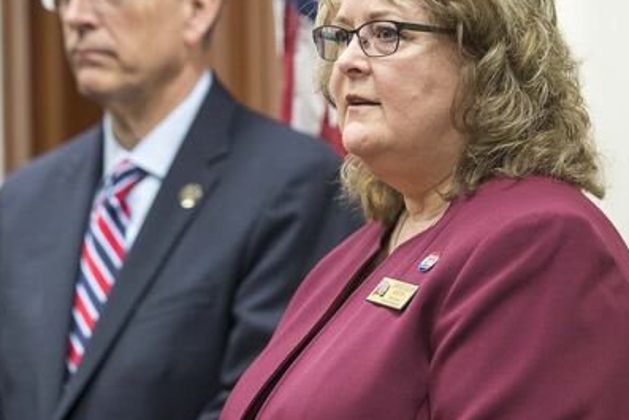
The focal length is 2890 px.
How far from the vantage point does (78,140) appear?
676 centimetres

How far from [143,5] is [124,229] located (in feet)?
1.78

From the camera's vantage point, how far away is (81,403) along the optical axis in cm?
578

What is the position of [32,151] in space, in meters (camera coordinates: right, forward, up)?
(-0.86, 8.85, 0.18)

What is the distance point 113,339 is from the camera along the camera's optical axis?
5757 mm

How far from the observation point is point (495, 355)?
11.7ft

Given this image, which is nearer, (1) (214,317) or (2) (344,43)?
(2) (344,43)

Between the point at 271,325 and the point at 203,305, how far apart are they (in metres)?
0.18

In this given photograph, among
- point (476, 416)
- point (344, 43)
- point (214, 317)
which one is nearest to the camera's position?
point (476, 416)

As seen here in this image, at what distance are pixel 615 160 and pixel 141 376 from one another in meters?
1.02

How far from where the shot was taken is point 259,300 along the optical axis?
5.65 m

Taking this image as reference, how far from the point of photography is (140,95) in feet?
20.9

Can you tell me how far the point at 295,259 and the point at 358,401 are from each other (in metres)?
1.98

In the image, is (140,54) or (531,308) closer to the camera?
(531,308)

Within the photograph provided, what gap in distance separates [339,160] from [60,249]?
0.65 m

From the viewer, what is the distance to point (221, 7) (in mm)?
6574

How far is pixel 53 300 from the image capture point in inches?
239

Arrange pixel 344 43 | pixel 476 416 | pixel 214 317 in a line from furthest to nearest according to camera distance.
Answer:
pixel 214 317, pixel 344 43, pixel 476 416

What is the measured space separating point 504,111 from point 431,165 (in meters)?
0.22

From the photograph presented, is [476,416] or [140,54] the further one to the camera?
[140,54]

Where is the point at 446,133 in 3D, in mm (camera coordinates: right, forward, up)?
(187, 4120, 108)

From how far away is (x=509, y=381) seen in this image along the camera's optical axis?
3.53 meters

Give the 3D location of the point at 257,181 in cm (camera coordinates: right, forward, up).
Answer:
(-12, 592, 6)
